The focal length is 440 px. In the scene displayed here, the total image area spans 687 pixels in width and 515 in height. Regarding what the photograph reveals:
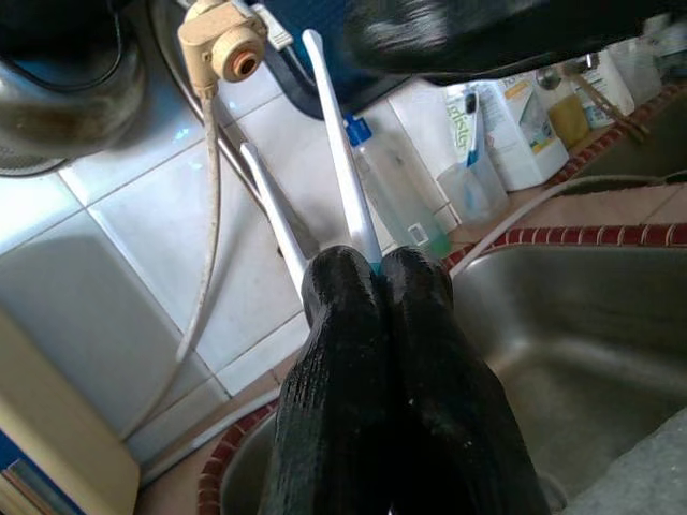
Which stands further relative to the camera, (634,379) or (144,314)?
(144,314)

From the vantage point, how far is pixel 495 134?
1.959 ft

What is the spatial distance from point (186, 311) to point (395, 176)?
30.1 cm

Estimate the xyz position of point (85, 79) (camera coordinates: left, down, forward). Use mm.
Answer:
(228, -158, 372)

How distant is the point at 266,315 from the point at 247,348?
46 mm

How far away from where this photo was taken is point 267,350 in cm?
53.9

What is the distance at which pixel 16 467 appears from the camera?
31.1 centimetres

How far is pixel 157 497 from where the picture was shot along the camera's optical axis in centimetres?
40.8

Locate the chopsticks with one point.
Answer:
[344, 162]

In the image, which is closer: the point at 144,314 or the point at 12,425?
the point at 12,425

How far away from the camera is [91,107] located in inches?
15.33

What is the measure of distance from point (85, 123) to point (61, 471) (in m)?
0.297

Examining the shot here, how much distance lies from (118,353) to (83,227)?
0.480 ft

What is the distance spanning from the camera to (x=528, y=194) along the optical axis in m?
0.582

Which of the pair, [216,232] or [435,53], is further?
[216,232]

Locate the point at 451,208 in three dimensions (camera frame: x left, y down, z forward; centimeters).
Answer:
(-15.4, -7.5, 62.5)

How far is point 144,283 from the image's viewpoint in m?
0.494

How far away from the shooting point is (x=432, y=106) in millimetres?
623
